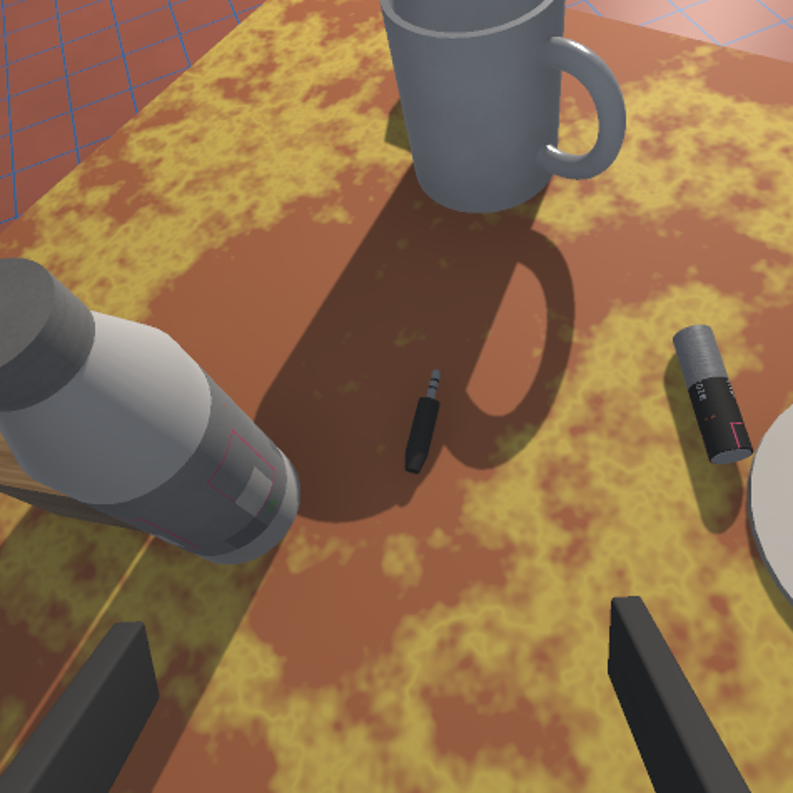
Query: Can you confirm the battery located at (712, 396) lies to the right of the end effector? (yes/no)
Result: Yes
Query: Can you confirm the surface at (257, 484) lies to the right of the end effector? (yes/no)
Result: No
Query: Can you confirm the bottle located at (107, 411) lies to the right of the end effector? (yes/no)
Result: No
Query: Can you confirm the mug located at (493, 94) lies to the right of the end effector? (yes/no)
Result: Yes
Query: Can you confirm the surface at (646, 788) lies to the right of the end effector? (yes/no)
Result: Yes
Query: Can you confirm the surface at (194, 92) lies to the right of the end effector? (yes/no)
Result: No
